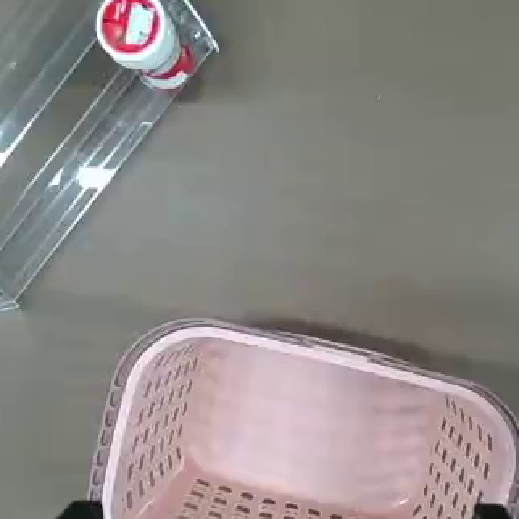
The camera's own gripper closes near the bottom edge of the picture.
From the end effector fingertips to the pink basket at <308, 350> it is 28.6 centimeters.
